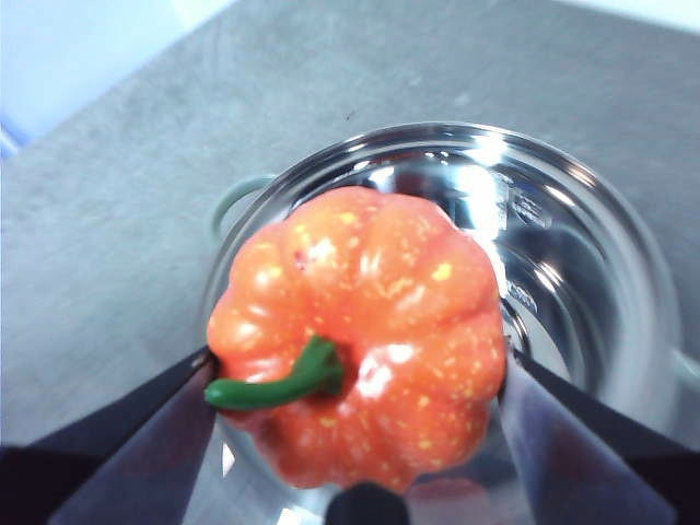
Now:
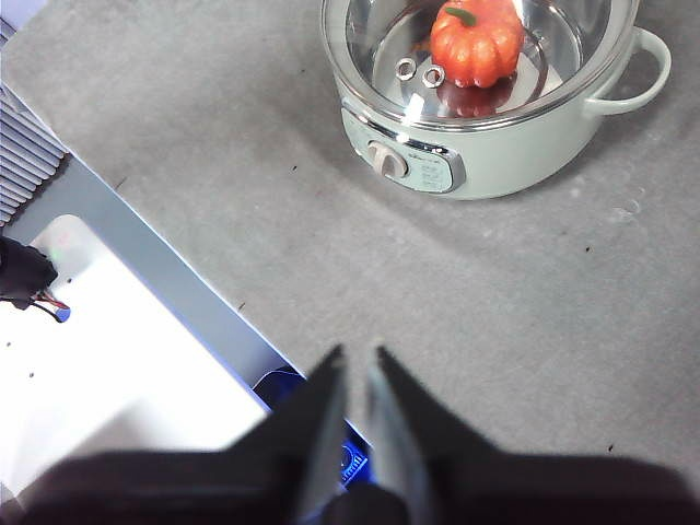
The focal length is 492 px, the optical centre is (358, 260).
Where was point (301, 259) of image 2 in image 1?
out of view
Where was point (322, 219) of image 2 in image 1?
out of view
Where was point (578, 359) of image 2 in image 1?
out of view
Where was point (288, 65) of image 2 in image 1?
[196, 302]
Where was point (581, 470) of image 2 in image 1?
on the gripper
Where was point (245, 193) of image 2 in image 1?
hidden
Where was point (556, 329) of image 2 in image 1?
out of view
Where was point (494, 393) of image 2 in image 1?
out of view
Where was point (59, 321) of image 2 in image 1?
out of view
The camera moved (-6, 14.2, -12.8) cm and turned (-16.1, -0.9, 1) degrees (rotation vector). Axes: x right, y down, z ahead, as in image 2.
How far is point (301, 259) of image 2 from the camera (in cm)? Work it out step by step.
Match in image 1: out of view, so can't triangulate
Depth by eye ≈ 49.7 cm
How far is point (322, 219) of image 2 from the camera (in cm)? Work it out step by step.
Match in image 1: out of view, so can't triangulate
Depth by eye ≈ 50.6 cm
